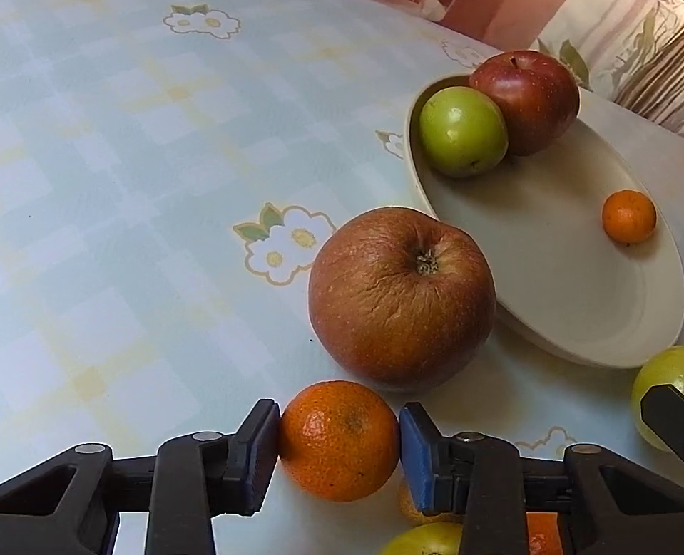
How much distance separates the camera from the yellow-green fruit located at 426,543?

Approx. 5.5 inches

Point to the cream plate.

575,297

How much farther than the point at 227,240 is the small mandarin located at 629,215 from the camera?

Approx. 3.1 inches

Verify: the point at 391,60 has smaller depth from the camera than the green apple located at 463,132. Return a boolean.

False

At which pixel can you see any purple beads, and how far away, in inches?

The camera can't see the purple beads from here.

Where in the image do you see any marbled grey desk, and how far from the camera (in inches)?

I can't spot any marbled grey desk.

